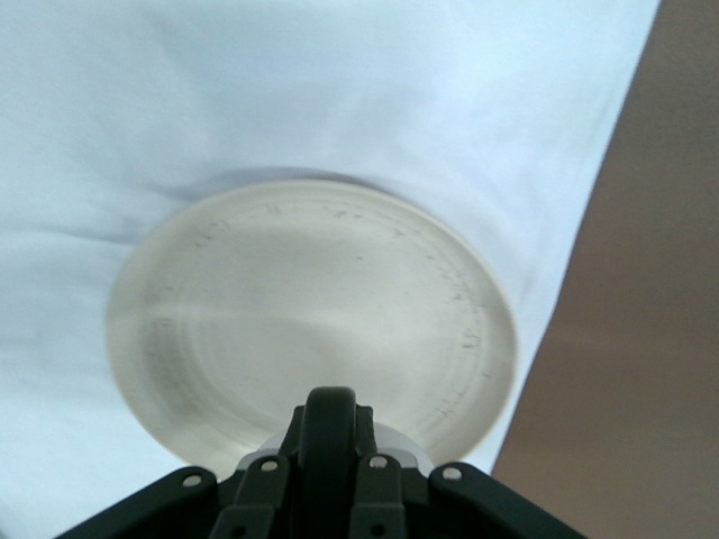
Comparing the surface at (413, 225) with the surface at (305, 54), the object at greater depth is the surface at (413, 225).
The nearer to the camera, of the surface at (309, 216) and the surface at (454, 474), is the surface at (454, 474).
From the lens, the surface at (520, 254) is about 0.233 m away.
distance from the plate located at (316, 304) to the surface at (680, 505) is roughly 0.328 m
